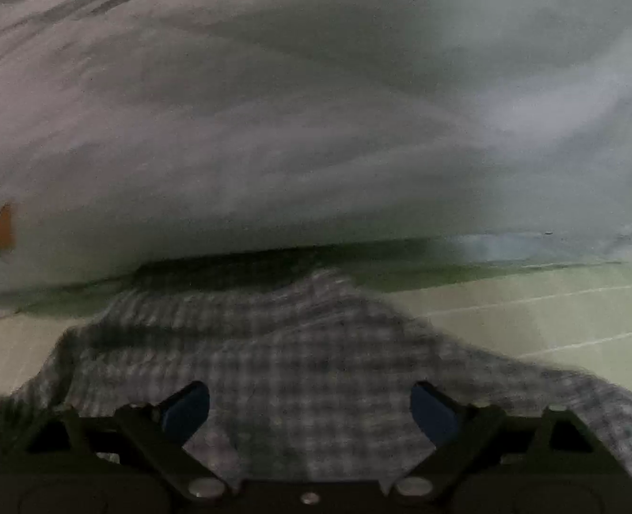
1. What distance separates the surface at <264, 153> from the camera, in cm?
16.7 centimetres.
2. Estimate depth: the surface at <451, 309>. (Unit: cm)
23.4 centimetres.
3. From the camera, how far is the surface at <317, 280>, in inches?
8.5 inches.
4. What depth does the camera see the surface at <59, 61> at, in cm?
13.0 centimetres.
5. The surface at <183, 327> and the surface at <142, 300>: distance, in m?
0.045 metres.
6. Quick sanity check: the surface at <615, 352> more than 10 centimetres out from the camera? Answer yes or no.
Yes.
